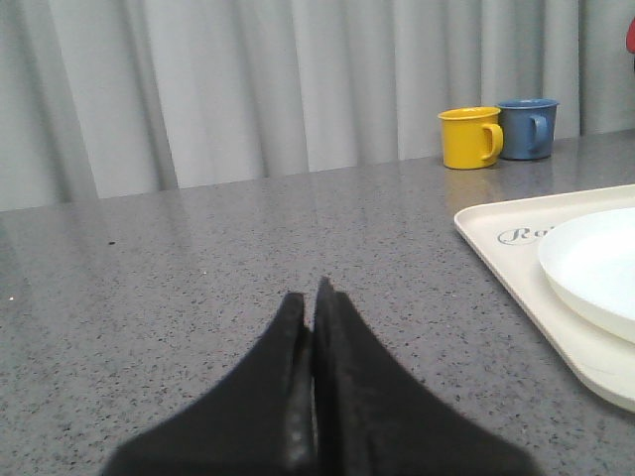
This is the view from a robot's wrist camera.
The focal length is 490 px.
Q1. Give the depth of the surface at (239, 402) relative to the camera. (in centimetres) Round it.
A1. 7 centimetres

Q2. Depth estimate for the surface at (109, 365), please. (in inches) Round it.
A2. 12 inches

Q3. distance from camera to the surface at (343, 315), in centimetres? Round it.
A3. 10 centimetres

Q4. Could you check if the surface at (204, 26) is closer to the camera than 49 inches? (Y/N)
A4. Y

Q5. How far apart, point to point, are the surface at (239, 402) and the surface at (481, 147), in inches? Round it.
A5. 24 inches

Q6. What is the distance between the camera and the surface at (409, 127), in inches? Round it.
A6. 28 inches

